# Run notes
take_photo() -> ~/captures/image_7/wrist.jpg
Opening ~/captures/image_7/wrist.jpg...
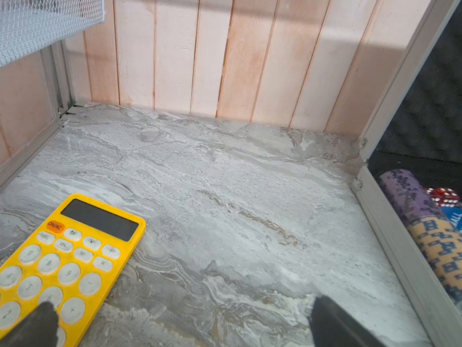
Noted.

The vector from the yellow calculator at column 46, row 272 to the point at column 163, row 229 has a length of 10.5 cm.
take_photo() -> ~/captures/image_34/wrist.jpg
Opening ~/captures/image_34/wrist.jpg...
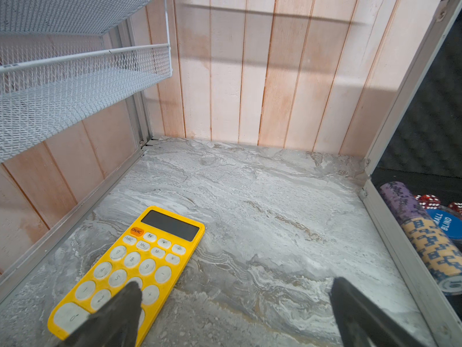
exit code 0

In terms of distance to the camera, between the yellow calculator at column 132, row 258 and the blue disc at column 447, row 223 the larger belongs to the blue disc.
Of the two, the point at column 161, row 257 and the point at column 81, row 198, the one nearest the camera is the point at column 161, row 257.
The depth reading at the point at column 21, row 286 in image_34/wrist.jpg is 19.8 cm.
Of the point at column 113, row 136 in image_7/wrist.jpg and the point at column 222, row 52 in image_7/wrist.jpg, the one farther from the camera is the point at column 222, row 52 in image_7/wrist.jpg.
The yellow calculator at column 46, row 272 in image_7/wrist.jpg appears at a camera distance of 18.0 cm.
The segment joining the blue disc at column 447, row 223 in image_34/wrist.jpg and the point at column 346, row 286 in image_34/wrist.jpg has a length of 28.6 cm.
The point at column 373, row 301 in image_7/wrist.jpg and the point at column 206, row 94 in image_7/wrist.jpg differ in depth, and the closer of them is the point at column 373, row 301 in image_7/wrist.jpg.
